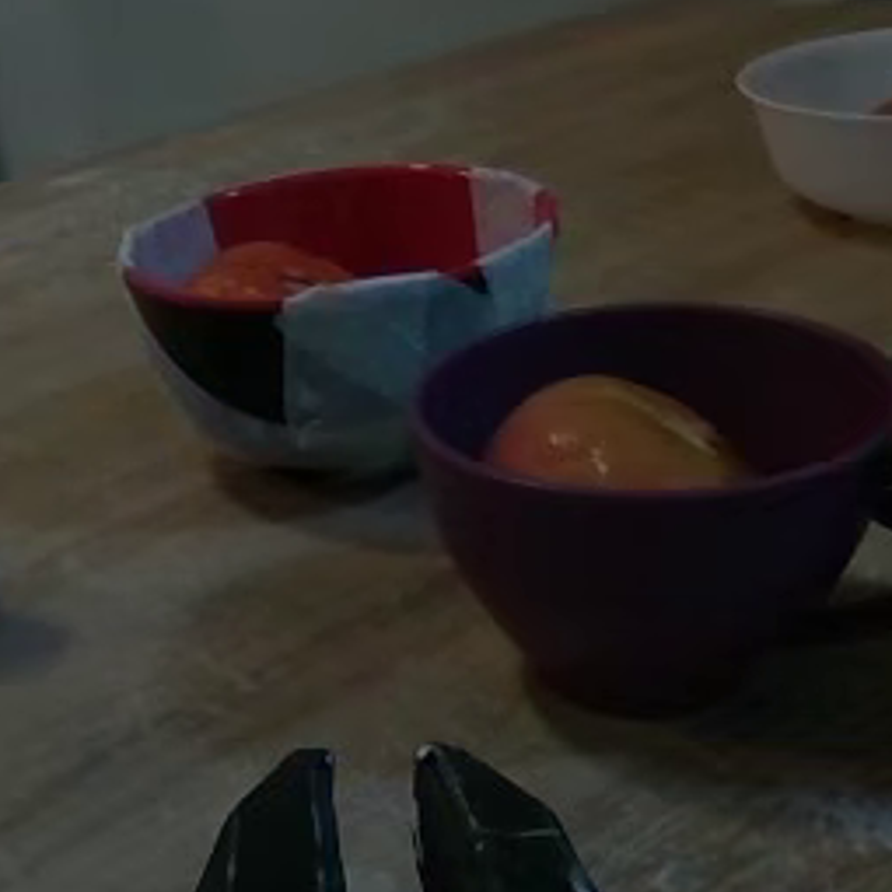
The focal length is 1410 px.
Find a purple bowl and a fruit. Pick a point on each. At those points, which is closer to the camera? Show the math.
Purple bowl: pixel (638, 596), depth: about 27.0 cm
Fruit: pixel (599, 435), depth: about 29.7 cm
Depths: 27.0 < 29.7
Closer to the camera: purple bowl
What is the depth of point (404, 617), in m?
0.354
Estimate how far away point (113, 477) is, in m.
0.445
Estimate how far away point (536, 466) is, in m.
0.297
